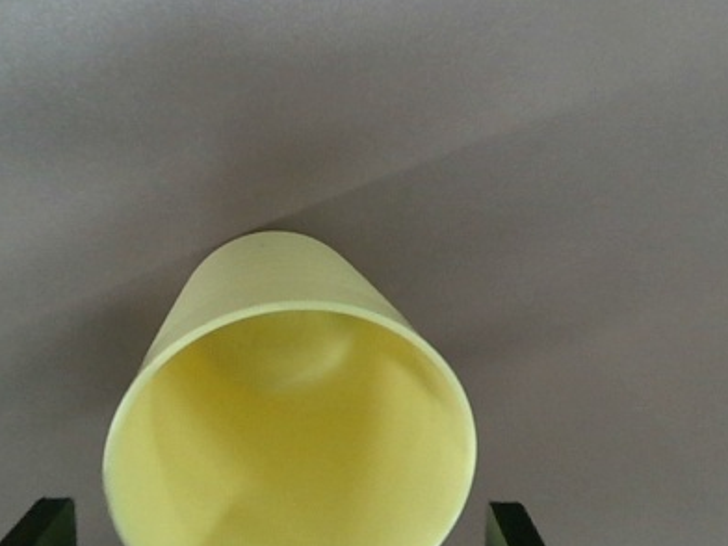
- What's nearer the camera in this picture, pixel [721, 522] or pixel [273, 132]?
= pixel [273, 132]
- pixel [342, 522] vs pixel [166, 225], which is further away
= pixel [166, 225]
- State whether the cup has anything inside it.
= The cup is empty.
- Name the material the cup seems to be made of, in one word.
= Plastic
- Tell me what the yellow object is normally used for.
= It is normally used for holding drinks.
